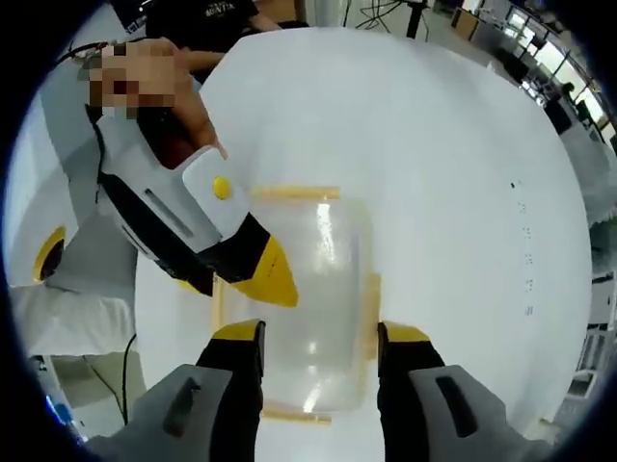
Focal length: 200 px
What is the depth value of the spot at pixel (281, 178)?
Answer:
~0.227m
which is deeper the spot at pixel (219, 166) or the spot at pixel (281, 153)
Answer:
the spot at pixel (281, 153)
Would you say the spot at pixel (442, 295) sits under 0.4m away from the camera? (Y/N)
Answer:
Y
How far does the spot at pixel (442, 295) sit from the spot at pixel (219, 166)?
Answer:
~0.234m
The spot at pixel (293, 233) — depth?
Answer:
~0.212m
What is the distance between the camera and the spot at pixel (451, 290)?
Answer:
~0.189m
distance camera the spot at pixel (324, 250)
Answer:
~0.206m
